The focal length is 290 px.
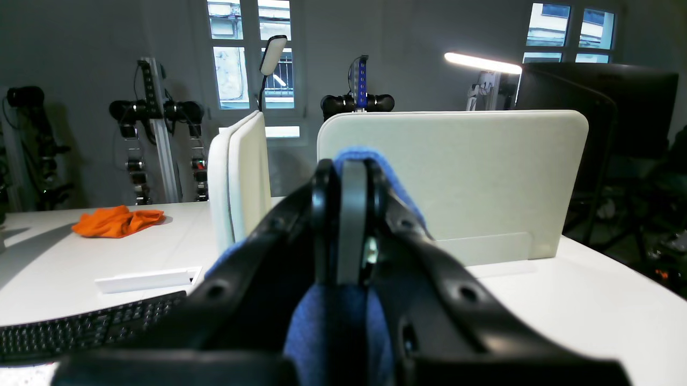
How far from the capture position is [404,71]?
8.369 feet

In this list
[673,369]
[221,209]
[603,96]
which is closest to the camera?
[221,209]

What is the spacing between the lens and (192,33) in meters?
2.25

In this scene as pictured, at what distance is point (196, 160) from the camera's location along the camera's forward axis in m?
1.71

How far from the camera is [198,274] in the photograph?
2.702ft

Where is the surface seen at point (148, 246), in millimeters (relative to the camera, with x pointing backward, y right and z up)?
(-1035, -713, -183)

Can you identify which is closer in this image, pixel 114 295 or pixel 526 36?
pixel 114 295

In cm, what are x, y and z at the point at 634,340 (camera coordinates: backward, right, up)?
(-58.8, 58.8, -29.9)

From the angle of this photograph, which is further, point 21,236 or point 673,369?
point 21,236

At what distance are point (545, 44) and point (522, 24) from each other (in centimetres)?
30.3

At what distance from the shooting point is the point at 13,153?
163.9 cm

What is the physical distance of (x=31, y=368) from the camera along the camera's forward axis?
53.1 cm

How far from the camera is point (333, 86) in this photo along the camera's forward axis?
8.238 feet

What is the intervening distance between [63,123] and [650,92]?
3.58 metres

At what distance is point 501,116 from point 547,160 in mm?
205

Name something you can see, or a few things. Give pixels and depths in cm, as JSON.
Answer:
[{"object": "keyboard", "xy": [81, 329], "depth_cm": 61.0}]

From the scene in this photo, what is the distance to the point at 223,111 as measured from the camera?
2.48 meters

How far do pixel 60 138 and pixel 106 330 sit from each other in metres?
2.51
